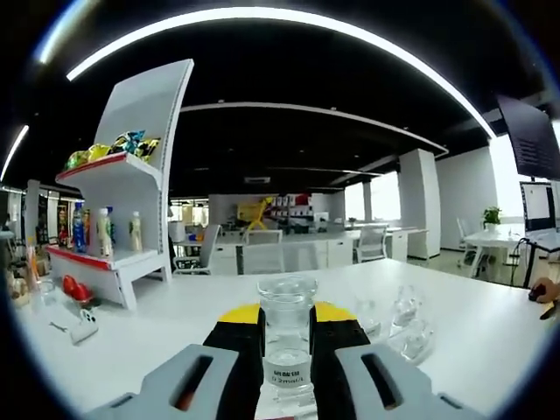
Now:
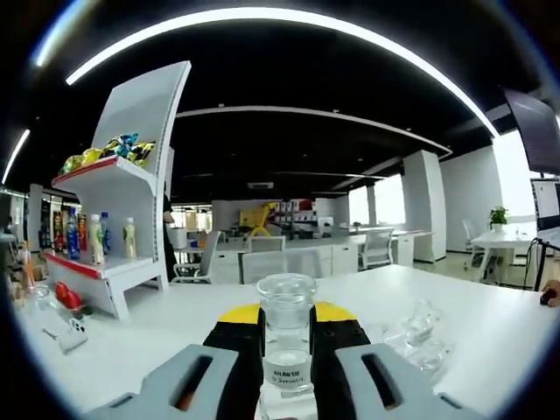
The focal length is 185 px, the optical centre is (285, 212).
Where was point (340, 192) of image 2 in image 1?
[337, 187]
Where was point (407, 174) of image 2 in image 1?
[403, 172]
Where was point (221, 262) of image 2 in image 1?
[220, 254]
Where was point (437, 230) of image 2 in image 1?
[431, 228]
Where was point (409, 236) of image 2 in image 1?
[403, 233]
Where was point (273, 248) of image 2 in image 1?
[270, 241]
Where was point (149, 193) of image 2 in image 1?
[155, 188]
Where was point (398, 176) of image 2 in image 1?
[394, 173]
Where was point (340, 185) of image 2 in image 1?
[337, 181]
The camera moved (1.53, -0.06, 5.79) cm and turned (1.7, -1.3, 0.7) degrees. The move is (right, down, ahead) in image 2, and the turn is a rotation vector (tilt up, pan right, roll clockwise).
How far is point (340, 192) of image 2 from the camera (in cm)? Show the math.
Match in image 1: (337, 187)
Lens distortion: small
Corrected for the turn = (337, 187) rotated by (-1.7, 1.3, -0.7) degrees = (341, 192)
Disparity in x = 341 - 340 = 1 px, too small to triangulate
Depth ≈ 526.4 cm
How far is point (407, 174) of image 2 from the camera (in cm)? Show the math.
Match in image 1: (403, 172)
Lens distortion: too large to triangulate
Depth ≈ 378.6 cm
